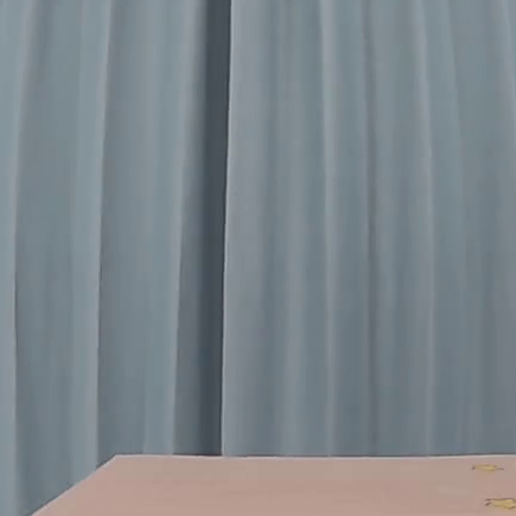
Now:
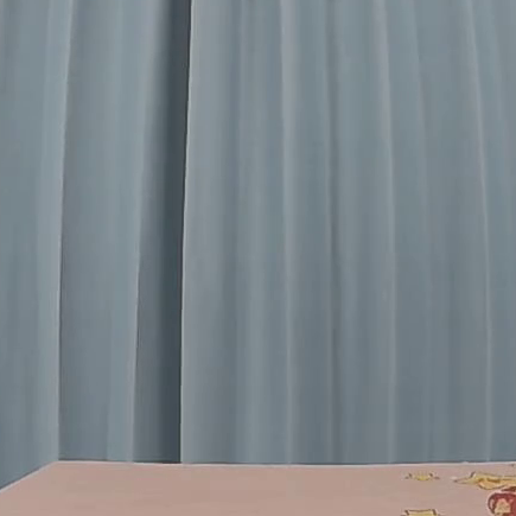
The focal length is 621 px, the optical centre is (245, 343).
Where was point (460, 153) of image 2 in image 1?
[496, 151]
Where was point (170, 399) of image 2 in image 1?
[210, 393]
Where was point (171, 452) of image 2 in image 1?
[214, 446]
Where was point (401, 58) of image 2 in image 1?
[438, 56]
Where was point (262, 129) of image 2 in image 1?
[301, 125]
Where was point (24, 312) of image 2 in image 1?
[61, 305]
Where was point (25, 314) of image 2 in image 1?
[63, 308]
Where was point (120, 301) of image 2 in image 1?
[160, 295]
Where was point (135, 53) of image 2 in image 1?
[174, 47]
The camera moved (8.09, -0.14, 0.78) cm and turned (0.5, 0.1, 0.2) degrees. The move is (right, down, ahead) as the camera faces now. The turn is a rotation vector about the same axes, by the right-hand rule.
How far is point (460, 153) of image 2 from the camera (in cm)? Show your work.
Same point in image 1: (496, 151)
Lens distortion: too large to triangulate
Estimated depth ≈ 123.9 cm
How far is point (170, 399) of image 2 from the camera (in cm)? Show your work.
Same point in image 1: (210, 393)
Lens distortion: small
Without the rotation = (210, 393) rotated by (-0.5, -0.1, -0.2) degrees = (209, 399)
Shift in x = 209 − 170 = 39 px
Pixels from centre = 209 − 245 = -36 px
Depth = (focal length × move right − pixels from centre × move ahead) / shift = (621 × 8.09 − (-36) × 0.78) / 39 = (5023.89 − (-28.08)) / 39 = 5051.97 / 39 = 129.5 cm
